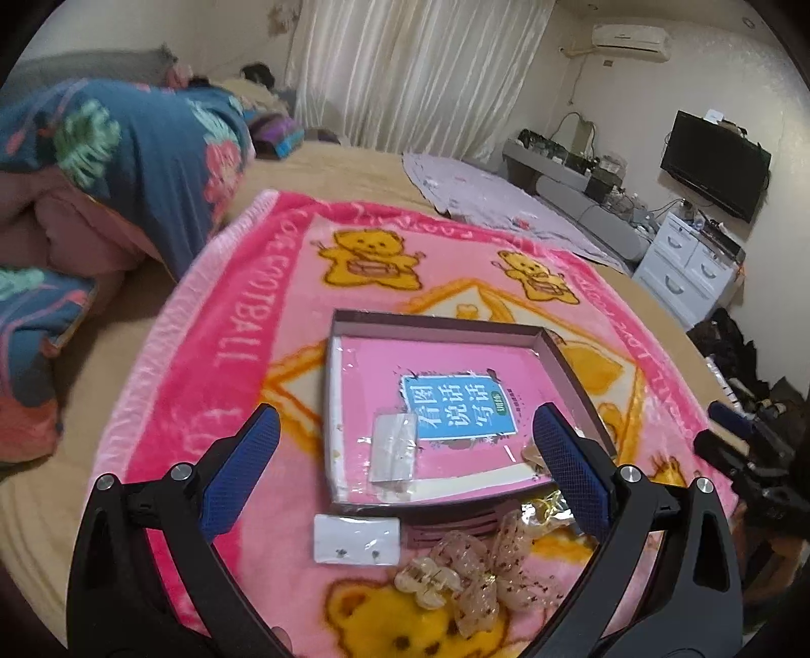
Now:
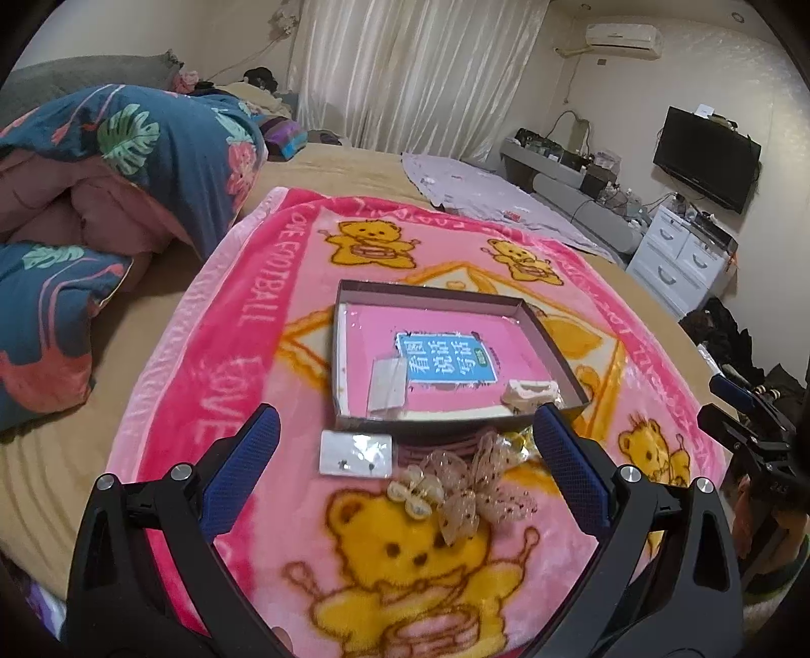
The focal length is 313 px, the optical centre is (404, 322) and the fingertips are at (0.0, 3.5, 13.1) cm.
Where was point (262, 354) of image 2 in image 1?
[243, 404]
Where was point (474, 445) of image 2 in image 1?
[494, 521]
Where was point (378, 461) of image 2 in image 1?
[384, 549]
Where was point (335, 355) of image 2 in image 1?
[328, 406]
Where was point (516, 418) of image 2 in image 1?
[542, 485]
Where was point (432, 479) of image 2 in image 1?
[447, 572]
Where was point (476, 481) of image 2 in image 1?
[497, 565]
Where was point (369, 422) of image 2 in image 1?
[372, 506]
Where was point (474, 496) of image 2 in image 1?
[494, 583]
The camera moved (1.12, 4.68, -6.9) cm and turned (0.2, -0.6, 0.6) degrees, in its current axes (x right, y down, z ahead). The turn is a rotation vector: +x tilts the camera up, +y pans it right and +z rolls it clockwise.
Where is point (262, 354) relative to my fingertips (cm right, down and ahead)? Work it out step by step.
In image 1: (243, 404)
Lens distortion: too large to triangulate
Estimated depth ≈ 34.1 cm
Right of the camera ≈ -16.7 cm
Down from the camera ≈ 3.7 cm
From the fingertips = (right, down, depth) - fingertips = (-16.7, 3.7, 34.1) - (0.0, 3.5, 13.1) = (-16.7, 0.2, 21.0) cm
Between the fingers? no
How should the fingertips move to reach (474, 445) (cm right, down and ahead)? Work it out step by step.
In image 1: (494, 521)
Lens distortion: too large to triangulate
Estimated depth ≈ 28.4 cm
Right of the camera ≈ 6.8 cm
Down from the camera ≈ 12.0 cm
From the fingertips = (right, down, depth) - fingertips = (6.8, 12.0, 28.4) - (0.0, 3.5, 13.1) = (6.8, 8.5, 15.3) cm
Between the fingers? no
